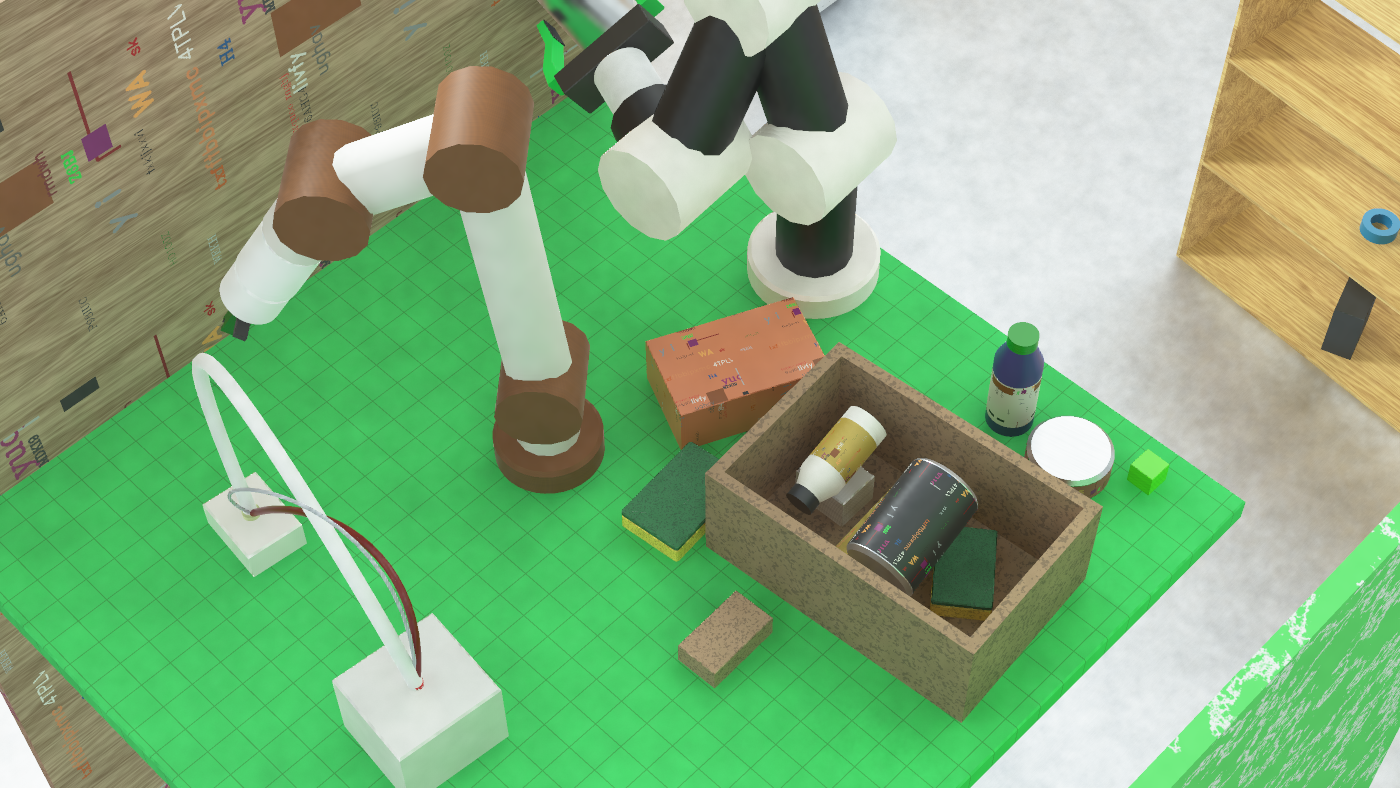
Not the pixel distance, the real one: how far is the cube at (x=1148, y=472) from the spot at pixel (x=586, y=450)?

~0.54m

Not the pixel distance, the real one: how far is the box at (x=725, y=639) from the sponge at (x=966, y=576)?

~0.23m

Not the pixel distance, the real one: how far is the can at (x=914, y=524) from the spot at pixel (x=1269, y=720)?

~0.45m

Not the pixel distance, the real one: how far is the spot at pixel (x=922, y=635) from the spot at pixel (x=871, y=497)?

~0.23m

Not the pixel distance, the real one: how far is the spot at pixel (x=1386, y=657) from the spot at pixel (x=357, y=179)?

~0.95m

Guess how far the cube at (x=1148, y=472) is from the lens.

~2.10m

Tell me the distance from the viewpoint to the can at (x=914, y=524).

~1.94m

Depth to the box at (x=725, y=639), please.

~1.99m

